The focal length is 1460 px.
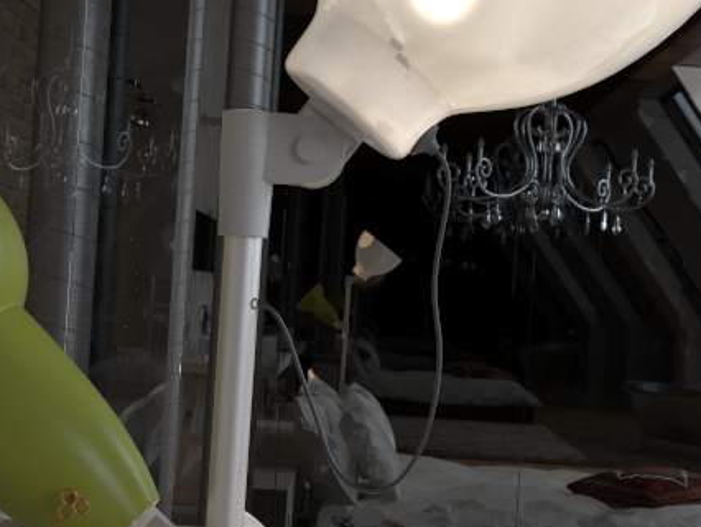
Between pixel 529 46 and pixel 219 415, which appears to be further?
pixel 219 415

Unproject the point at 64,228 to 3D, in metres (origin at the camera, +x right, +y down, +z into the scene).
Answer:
(-0.41, -0.05, 2.11)

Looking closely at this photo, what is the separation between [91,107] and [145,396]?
3.01 ft

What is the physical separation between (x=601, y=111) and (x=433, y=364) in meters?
0.93

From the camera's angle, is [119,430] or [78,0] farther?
[78,0]

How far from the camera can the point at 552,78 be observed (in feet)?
2.78

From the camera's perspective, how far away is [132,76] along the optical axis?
8.58 feet

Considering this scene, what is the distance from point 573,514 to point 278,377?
1000mm

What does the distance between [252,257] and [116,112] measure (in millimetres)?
1645

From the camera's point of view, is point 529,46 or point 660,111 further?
point 660,111

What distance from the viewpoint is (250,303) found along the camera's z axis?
879 millimetres

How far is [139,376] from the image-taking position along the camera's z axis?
9.54ft

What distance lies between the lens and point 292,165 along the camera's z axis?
0.88 meters

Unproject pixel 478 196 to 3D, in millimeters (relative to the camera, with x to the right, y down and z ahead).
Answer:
(392, -204, 4470)

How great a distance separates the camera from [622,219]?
447cm

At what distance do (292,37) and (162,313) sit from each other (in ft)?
5.06

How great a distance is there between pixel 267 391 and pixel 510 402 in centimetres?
75

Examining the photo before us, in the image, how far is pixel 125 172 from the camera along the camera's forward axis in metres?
2.60

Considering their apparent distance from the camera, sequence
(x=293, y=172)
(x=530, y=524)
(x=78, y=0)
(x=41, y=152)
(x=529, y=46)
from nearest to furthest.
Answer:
(x=529, y=46)
(x=293, y=172)
(x=41, y=152)
(x=78, y=0)
(x=530, y=524)

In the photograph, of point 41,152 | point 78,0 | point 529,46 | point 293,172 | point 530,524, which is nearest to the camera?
point 529,46

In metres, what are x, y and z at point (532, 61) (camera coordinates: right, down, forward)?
(0.10, -0.11, 0.83)

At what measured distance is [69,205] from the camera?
214 centimetres

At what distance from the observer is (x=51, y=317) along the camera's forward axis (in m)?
2.06
